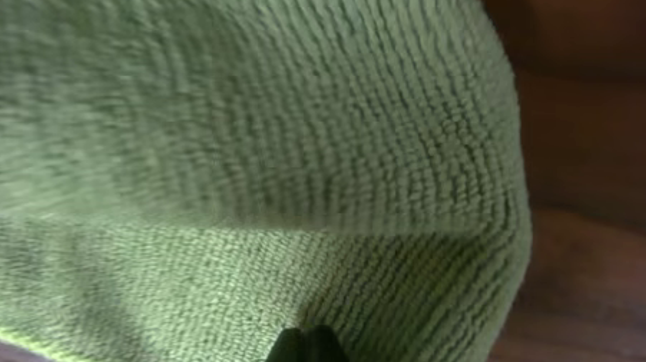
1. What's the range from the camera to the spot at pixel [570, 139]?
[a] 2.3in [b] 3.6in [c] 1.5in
b
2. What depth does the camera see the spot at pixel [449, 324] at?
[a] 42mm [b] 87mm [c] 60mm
b
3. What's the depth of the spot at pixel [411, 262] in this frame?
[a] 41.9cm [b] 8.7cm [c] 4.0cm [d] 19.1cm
b
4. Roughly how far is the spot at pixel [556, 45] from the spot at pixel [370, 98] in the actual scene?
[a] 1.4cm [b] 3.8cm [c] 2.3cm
b
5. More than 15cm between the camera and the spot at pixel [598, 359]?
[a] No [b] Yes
a
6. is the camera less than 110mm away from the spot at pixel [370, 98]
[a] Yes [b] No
a
